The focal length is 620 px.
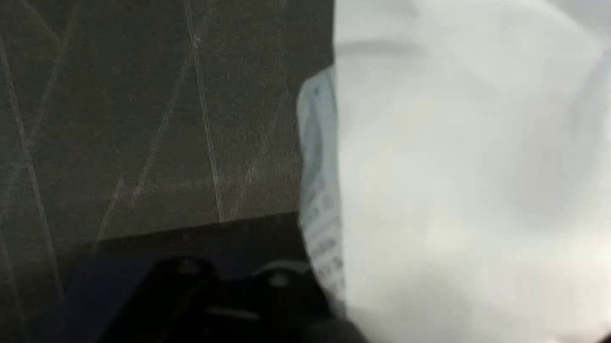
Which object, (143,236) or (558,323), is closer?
(558,323)

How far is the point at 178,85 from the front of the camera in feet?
3.413

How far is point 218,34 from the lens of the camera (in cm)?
102.5

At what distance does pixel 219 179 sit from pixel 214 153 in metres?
0.047

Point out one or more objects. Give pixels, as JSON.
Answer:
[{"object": "paper", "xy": [508, 151]}]

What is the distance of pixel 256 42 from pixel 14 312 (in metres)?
0.659

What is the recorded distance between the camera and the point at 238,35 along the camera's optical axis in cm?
102.8

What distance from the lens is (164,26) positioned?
1012mm

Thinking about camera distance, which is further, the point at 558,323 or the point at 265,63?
the point at 265,63

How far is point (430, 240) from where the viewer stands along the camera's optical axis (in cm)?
10.6

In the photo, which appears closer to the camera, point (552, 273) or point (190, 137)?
point (552, 273)

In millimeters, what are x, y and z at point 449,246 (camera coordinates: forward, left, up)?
(106, -24, -13)

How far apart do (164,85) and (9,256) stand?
42.0 cm

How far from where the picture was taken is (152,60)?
1024mm

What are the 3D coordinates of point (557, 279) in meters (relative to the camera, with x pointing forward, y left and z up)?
(0.104, -0.041, -0.018)

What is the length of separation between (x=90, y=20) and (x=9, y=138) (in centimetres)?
24.6

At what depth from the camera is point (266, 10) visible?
1.022 metres

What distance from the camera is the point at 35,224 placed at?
1079mm
